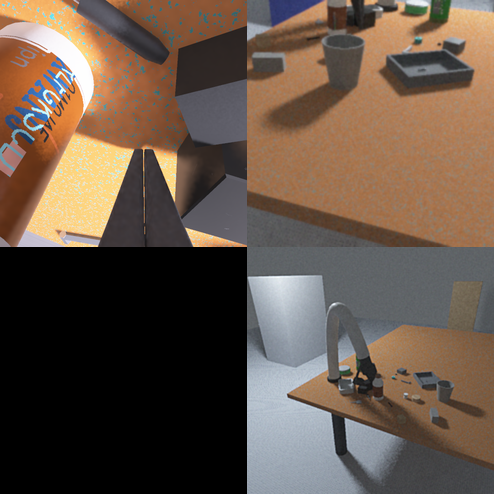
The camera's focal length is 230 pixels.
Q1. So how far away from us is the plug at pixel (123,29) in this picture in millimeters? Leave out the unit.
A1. 89

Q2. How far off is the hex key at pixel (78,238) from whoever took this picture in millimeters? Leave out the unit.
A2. 288

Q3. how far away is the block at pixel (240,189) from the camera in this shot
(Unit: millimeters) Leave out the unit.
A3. 81

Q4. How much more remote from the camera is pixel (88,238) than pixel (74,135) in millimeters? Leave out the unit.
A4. 129

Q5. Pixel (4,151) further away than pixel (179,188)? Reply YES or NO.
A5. NO

